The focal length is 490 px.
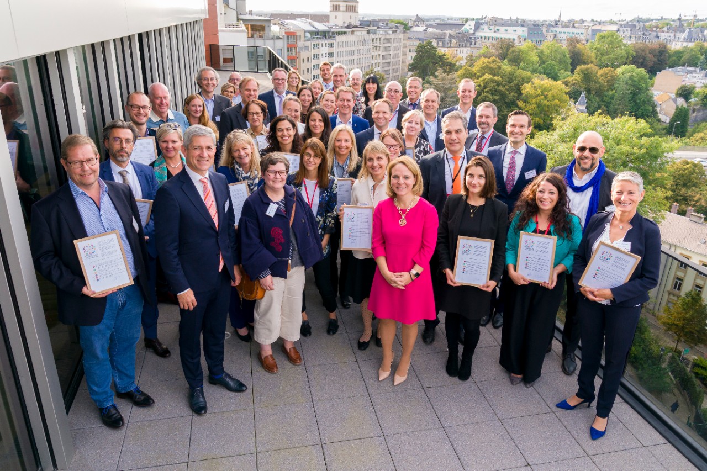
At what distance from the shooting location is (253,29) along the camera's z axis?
5359 cm

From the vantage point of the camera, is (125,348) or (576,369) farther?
(576,369)

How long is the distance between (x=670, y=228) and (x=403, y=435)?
45962 millimetres

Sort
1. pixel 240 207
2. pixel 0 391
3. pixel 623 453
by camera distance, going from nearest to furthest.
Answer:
pixel 0 391 → pixel 623 453 → pixel 240 207

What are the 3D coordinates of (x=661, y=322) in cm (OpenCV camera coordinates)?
(262, 74, 421)

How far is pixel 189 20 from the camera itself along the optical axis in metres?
12.7

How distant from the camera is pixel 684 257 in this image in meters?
4.03

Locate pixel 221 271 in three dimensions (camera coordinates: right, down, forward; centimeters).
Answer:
(-104, 28, 389)

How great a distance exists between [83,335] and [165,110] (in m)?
2.94

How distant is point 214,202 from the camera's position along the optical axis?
3703mm

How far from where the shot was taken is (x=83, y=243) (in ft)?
10.3

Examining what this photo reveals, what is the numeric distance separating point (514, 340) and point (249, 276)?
95.6 inches

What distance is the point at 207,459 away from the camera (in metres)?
3.55

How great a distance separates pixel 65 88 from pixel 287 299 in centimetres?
269

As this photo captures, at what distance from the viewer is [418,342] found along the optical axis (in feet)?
16.9

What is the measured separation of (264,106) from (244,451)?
12.4ft

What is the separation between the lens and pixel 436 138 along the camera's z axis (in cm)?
660

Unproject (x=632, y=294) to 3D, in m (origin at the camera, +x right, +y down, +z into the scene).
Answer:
(2.07, 0.44, 3.66)

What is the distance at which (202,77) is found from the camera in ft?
23.8

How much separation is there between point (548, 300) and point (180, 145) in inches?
140

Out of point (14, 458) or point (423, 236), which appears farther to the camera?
point (423, 236)

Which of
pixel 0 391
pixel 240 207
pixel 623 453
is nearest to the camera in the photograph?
pixel 0 391
